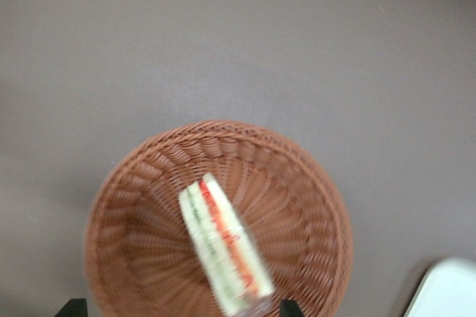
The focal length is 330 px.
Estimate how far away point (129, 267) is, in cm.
39.8
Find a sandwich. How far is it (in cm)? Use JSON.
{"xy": [224, 247], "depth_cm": 30.8}
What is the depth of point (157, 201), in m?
0.389
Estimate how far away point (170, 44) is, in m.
0.376
